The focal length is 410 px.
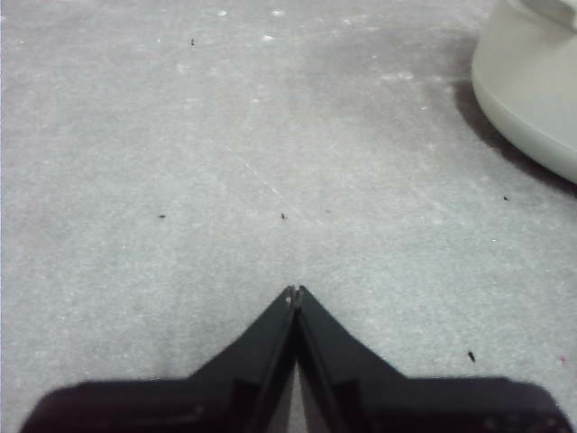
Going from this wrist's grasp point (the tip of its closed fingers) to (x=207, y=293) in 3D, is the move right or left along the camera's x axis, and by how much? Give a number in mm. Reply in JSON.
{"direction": "left", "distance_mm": 44}

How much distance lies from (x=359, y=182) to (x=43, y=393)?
203 mm

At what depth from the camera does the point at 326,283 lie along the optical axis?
0.215 m

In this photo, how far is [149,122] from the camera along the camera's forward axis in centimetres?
31.0

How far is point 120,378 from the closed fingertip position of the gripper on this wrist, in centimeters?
9.7

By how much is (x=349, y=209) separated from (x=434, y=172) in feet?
0.241

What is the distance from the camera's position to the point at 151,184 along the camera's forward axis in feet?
0.861

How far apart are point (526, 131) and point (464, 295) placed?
4.98 inches

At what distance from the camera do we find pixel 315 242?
0.772 feet

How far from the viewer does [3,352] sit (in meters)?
0.183

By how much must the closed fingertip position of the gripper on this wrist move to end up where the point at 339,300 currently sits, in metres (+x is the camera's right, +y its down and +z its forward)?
(0.023, 0.016, 0.076)

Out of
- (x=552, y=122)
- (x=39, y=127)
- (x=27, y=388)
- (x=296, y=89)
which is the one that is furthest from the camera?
(x=296, y=89)

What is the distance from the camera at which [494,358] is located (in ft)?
0.625

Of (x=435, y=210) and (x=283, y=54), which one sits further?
(x=283, y=54)

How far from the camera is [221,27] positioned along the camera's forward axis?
435 mm

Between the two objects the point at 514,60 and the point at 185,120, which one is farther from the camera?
the point at 185,120

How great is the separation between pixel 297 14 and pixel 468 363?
16.36 inches

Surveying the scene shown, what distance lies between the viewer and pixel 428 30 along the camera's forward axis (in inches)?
17.93

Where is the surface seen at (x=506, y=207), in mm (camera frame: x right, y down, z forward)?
(134, -6, 263)

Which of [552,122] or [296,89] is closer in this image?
[552,122]

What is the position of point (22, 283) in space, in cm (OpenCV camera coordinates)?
(-13.8, 3.4, 20.7)

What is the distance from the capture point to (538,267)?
0.229m

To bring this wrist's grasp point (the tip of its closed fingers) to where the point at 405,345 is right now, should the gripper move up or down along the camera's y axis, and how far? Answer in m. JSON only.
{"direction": "down", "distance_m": 0.033}

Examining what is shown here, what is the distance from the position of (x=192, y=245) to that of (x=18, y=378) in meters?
0.097

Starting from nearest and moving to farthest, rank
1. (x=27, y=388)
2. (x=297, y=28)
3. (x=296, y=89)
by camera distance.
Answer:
(x=27, y=388) → (x=296, y=89) → (x=297, y=28)

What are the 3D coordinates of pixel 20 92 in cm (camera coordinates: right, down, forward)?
(-22.1, -10.0, 33.0)

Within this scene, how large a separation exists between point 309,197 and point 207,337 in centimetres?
11.0
